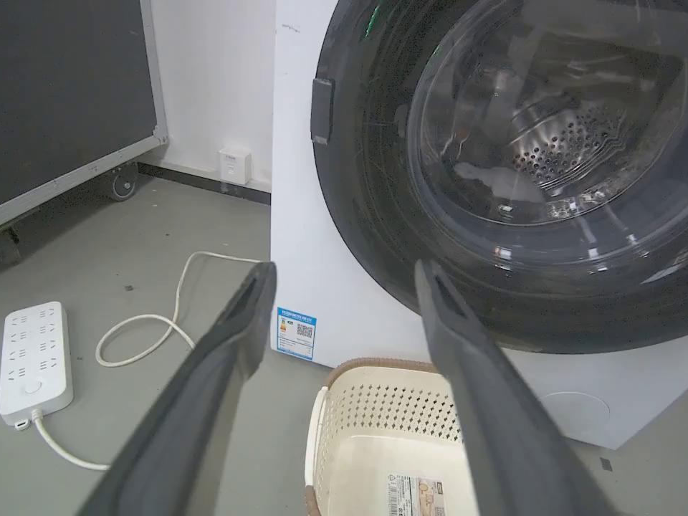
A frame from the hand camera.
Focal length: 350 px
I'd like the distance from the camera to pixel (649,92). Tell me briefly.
Pixel (649,92) sits 31.1cm from the camera.
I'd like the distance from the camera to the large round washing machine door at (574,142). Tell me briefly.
The large round washing machine door at (574,142) sits 35.9cm from the camera.
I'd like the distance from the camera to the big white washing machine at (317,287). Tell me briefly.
The big white washing machine at (317,287) sits 52.8cm from the camera.
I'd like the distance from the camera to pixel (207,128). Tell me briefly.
Pixel (207,128) sits 107.6cm from the camera.
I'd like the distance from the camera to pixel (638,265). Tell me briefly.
Pixel (638,265) sits 35.0cm from the camera.
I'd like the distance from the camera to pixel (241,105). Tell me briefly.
Pixel (241,105) sits 100.3cm from the camera.
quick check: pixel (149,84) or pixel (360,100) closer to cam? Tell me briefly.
Of pixel (149,84) and pixel (360,100), the shallower in depth is pixel (360,100).
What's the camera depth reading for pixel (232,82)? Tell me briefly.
The distance between the lens and pixel (232,82) is 97.3cm.
